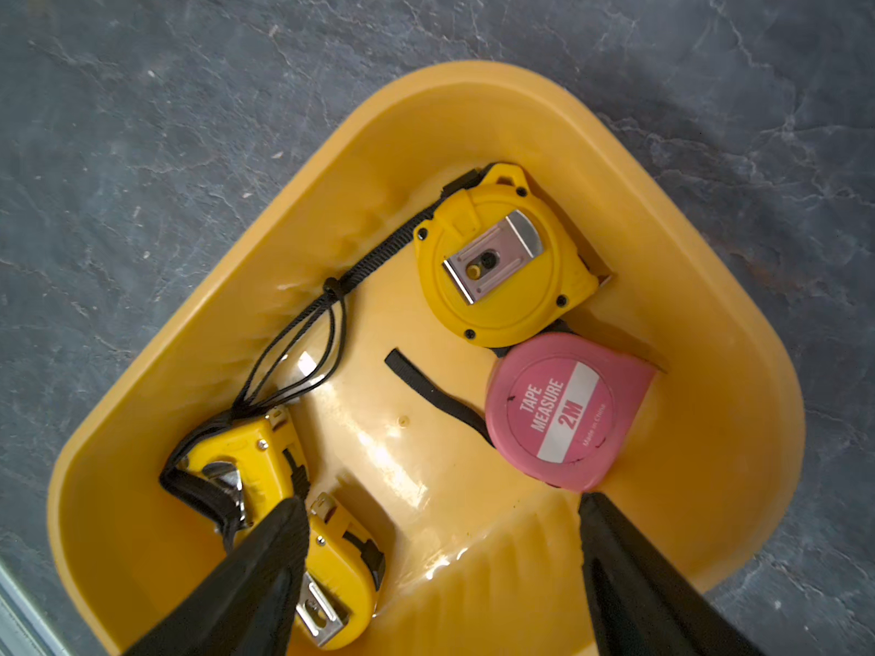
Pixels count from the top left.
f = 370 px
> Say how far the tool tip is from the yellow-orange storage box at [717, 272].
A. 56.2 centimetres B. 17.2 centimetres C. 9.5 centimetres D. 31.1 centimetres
C
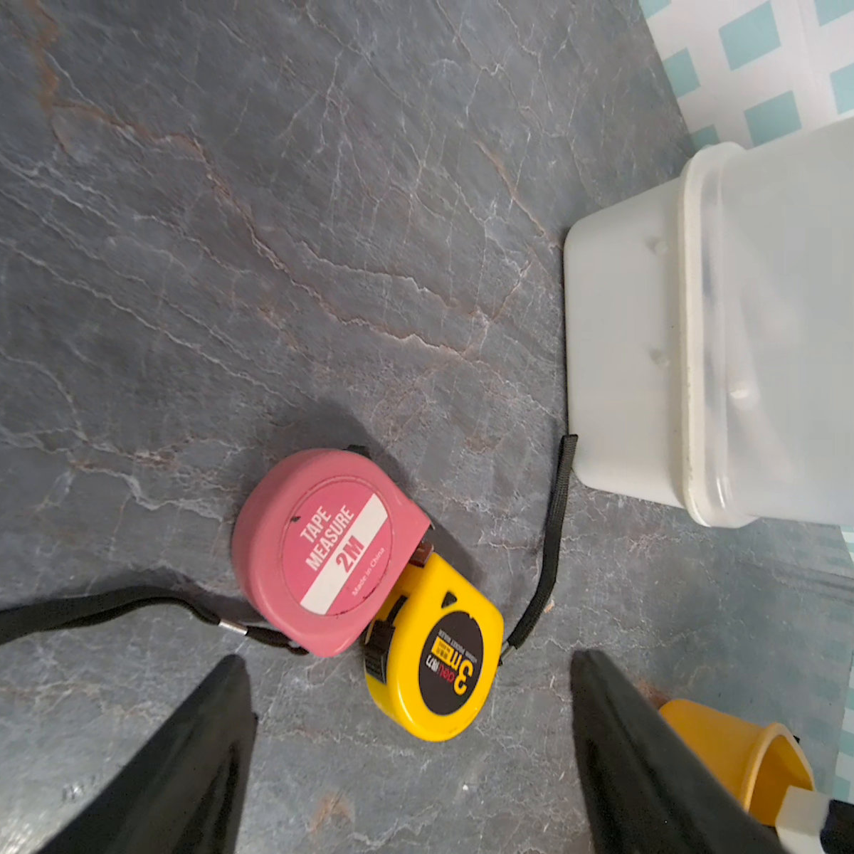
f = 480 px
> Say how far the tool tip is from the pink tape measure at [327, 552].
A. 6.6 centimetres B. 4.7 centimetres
A
